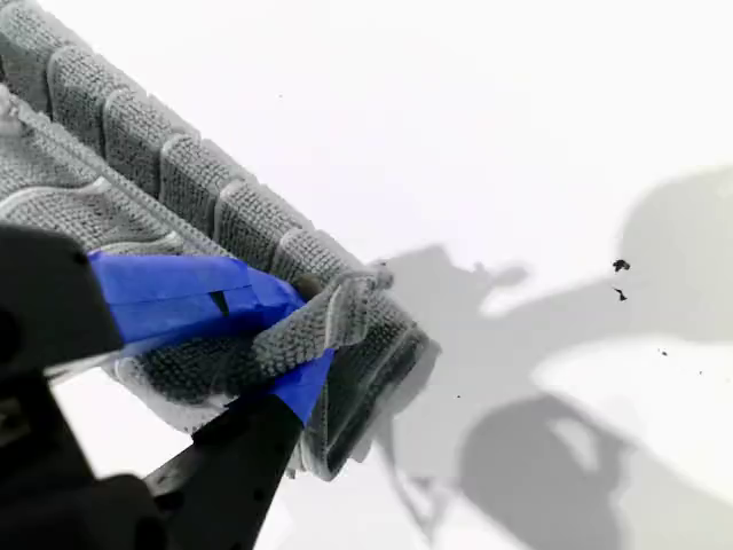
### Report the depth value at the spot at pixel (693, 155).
~14.1 centimetres.

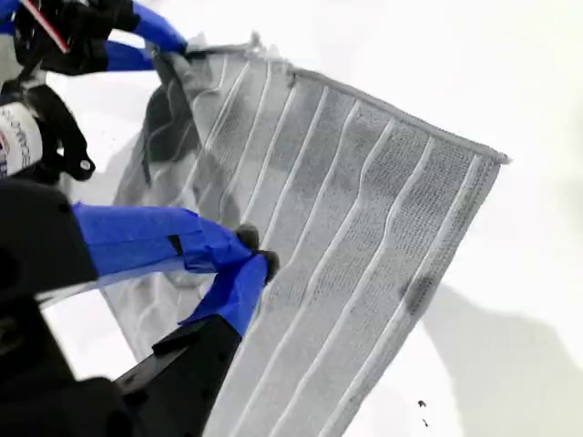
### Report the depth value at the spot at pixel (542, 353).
~17.0 centimetres.

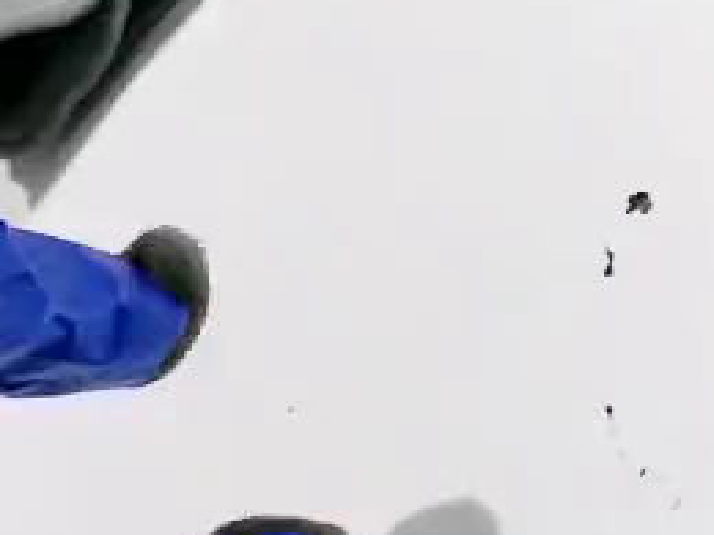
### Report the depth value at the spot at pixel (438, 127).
~20.4 centimetres.

